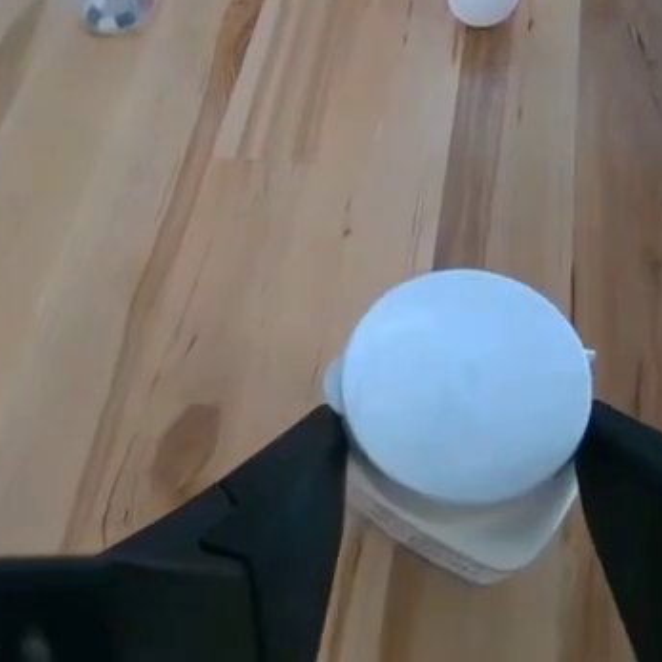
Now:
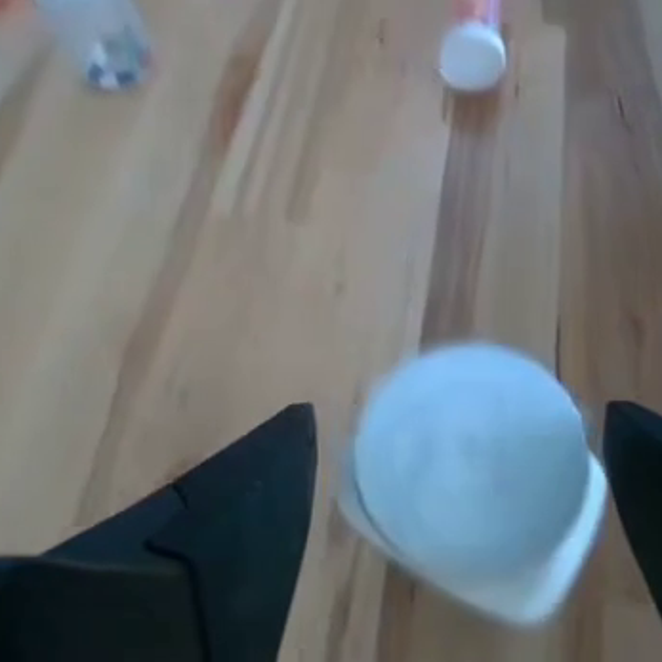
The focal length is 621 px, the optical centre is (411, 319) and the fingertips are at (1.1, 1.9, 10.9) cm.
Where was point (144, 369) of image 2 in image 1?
[149, 322]
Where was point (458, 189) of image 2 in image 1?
[469, 129]
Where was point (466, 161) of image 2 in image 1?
[477, 98]
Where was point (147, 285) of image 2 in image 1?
[151, 234]
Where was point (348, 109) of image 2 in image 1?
[354, 46]
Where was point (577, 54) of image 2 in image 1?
out of view
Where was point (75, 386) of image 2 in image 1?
[81, 339]
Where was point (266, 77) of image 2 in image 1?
[269, 15]
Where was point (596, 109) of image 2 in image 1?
[612, 40]
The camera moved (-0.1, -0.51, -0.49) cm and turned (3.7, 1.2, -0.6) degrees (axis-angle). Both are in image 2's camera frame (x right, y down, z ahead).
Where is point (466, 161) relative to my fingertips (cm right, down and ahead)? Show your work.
Same point in image 1: (477, 98)
Lens distortion: small
Corrected for the turn = (477, 98) rotated by (-3.7, -1.2, 0.6) degrees = (465, 143)
Parallax in y = 143 - 161 = -18 px
Pixels from centre = 143 - 319 = -176 px
Depth = (focal length * move down - pixels from centre * move ahead) / parallax = (621 * (-0.51) - (-176) * (-0.49)) / (-18) = (-316.71 - 86.24) / (-18) = -402.95 / (-18) = 22.4 cm
Right of the camera = (x - centre x) * depth / focal length = (466 - 411) * 22.4 / 621 = 2.0 cm
Down from the camera = (y - centre y) * depth / focal length = (161 - 319) * 22.4 / 621 = -5.7 cm
From the fingertips = (right, down, depth) - fingertips = (2.0, -5.7, 22.4) - (1.1, 1.9, 10.9) = (0.9, -7.6, 11.5) cm
Would the fingertips close on that exact spot? no
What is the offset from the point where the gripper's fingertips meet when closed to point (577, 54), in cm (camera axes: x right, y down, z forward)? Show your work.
Same point in image 1: out of view, so can't triangulate
Depth ~ 25.8 cm
Right of the camera = (x - centre x) * depth / focal length = (577 - 411) * 25.8 / 621 = 6.9 cm
Down from the camera = (y - centre y) * depth / focal length = (54 - 319) * 25.8 / 621 = -11.0 cm
From the fingertips = (right, down, depth) - fingertips = (6.9, -11.0, 25.8) - (1.1, 1.9, 10.9) = (5.8, -12.9, 14.9) cm
Would the fingertips close on that exact spot? no
